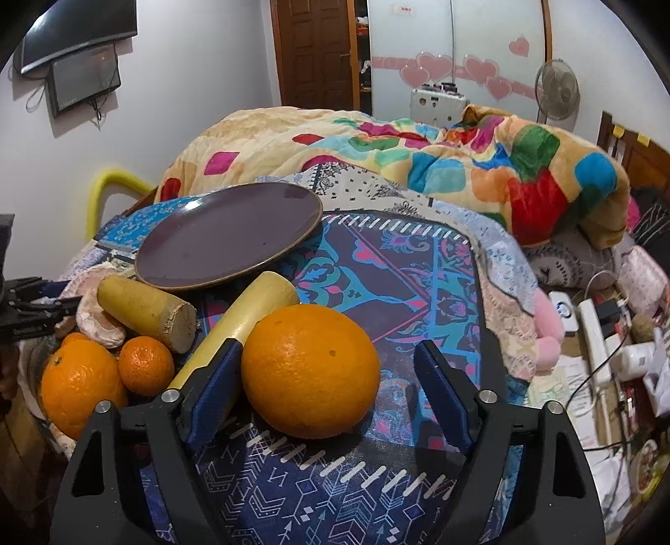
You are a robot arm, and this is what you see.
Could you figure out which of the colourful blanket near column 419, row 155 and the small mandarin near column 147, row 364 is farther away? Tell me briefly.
The colourful blanket, it's more distant.
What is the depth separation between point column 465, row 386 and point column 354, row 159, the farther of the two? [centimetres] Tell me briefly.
39.7 cm.
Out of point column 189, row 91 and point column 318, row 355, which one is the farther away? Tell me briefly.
That would be point column 189, row 91.
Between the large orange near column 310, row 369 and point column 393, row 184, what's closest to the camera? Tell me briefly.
That's the large orange near column 310, row 369.
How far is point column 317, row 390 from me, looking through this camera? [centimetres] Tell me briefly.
The camera is 8.8 cm from point column 317, row 390.
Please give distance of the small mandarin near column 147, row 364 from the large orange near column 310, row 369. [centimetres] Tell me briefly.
Roughly 9.6 cm.
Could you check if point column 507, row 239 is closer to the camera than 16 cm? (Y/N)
N.
